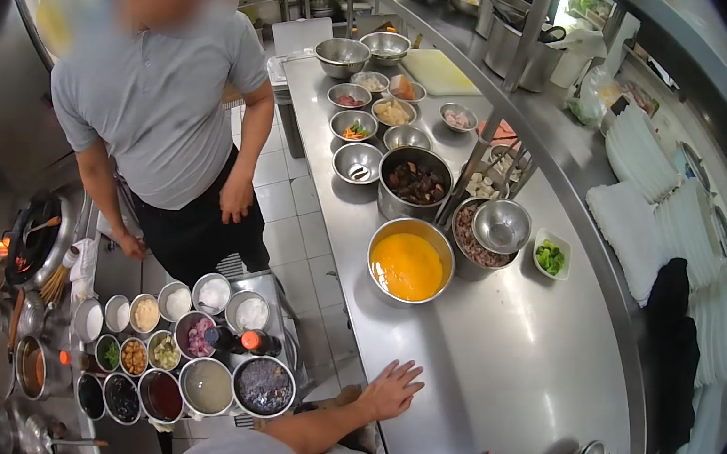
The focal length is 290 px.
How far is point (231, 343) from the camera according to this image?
2.025ft

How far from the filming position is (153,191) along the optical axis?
0.569m

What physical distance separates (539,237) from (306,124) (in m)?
0.910

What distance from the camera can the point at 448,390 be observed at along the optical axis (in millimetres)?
605

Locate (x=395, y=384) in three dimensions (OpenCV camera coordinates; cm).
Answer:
(7.9, 34.9, 57.6)

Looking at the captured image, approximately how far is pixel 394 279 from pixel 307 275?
106.3 centimetres

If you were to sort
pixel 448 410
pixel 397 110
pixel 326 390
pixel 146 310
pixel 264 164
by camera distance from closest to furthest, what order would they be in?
pixel 448 410 → pixel 146 310 → pixel 397 110 → pixel 326 390 → pixel 264 164

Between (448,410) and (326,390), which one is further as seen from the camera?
(326,390)

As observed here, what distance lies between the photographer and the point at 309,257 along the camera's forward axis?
172.0cm

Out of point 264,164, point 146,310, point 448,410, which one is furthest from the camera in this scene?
point 264,164

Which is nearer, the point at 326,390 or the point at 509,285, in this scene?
the point at 509,285

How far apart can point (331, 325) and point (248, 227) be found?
28.65 inches

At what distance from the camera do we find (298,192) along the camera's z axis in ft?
6.406

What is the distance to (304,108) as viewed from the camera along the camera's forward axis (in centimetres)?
107.0

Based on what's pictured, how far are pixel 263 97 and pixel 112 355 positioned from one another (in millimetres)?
963

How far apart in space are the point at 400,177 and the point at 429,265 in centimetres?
26.5

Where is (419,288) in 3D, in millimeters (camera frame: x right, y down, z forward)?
(135, 146, 676)

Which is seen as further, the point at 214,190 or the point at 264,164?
the point at 264,164

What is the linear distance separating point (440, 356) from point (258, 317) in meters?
0.502

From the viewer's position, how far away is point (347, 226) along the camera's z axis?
0.789 m

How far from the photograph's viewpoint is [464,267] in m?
0.745

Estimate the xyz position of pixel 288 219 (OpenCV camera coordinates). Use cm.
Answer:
(-49.0, -5.2, 185.9)

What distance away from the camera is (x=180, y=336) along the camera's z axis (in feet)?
2.108
